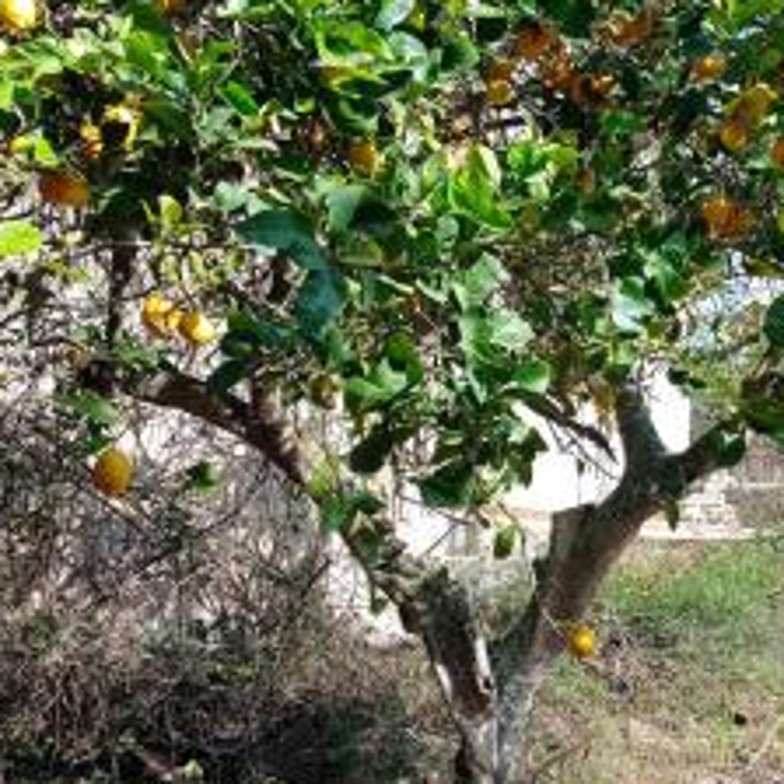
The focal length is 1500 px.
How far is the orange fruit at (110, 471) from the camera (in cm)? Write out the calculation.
Endpoints: (113, 445), (113, 498)
Actual size ≈ 9.1 cm
Size in pixels = 498 − 445 = 53 px
Depth = focal length × actual size ÷ size in pixels = 1500 × 9.1 ÷ 53 = 257.5 cm
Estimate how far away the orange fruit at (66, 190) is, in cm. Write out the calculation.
Endpoints: (39, 190), (88, 190)
Actual size ≈ 7.1 cm
Size in pixels = 88 − 39 = 49 px
Depth = focal length × actual size ÷ size in pixels = 1500 × 7.1 ÷ 49 = 217.3 cm
